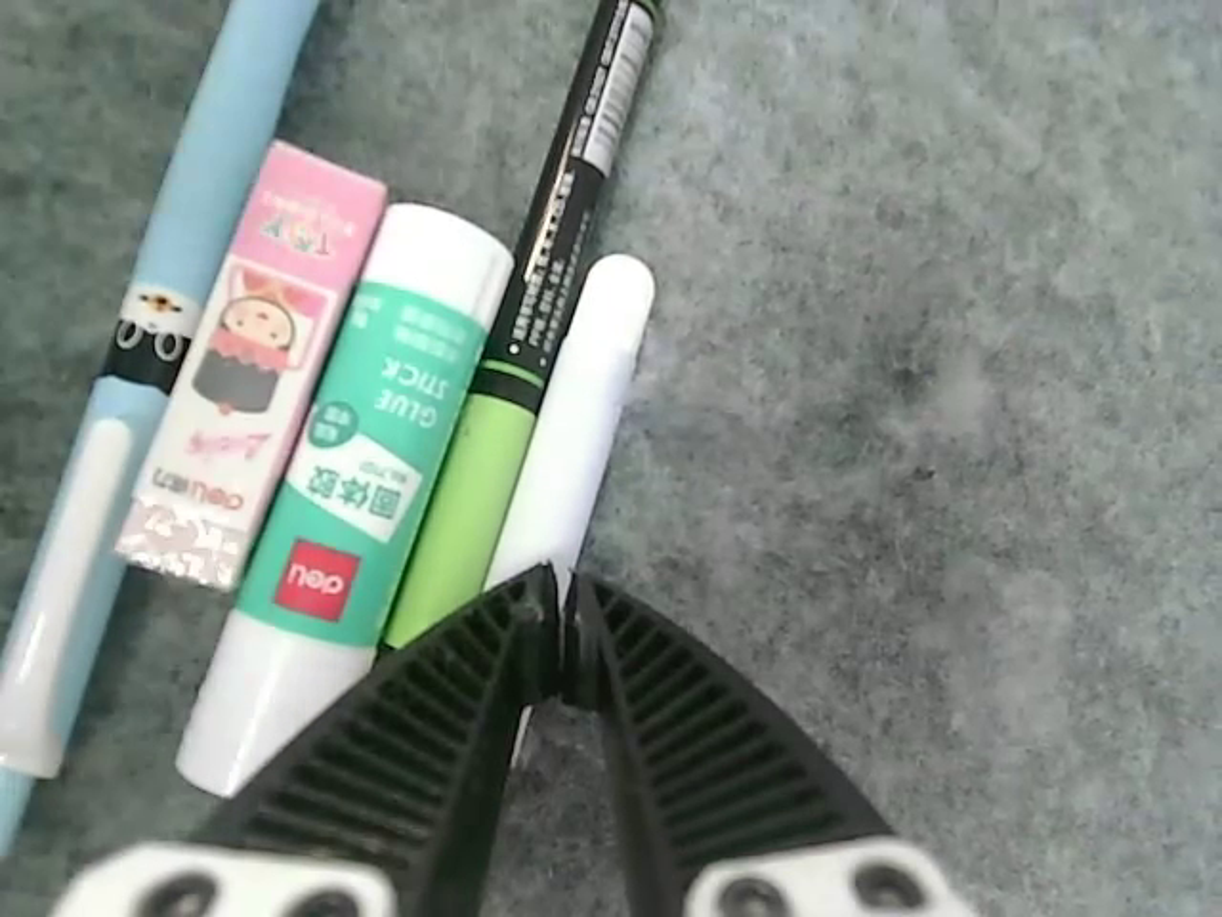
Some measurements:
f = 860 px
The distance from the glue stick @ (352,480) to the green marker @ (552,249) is 4.8 cm.
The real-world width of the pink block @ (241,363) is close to 1.7 cm.
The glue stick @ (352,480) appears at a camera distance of 11.6 cm.
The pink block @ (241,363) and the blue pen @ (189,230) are 2.2 cm apart.
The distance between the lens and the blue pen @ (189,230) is 12.2 cm.
